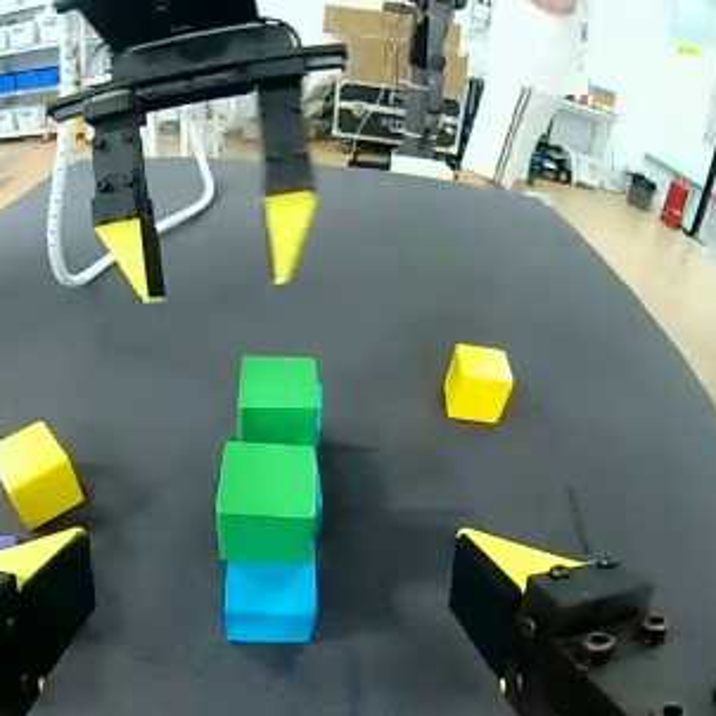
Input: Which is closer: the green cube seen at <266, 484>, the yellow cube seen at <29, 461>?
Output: The green cube
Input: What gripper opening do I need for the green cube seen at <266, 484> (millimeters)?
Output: Approx. 30 mm
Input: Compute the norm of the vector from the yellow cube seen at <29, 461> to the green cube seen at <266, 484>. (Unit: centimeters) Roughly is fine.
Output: Approx. 11 cm
